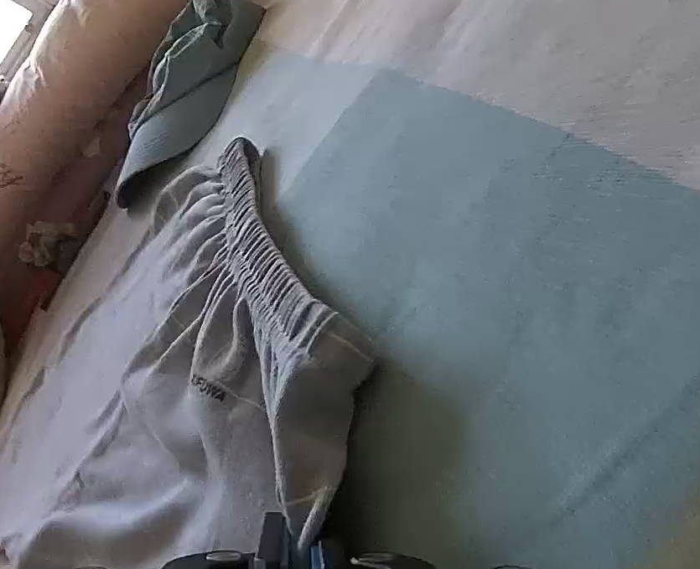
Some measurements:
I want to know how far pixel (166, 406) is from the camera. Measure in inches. It's about 9.6 in away.
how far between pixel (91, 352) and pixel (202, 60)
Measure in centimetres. Straight line: 28.7 cm.
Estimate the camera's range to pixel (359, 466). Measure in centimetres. Estimated at 15.3 cm.
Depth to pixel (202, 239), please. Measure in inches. Close to 12.3 in.
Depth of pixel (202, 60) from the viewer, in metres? About 0.537 m.
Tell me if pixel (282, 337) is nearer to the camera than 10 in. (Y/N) Y
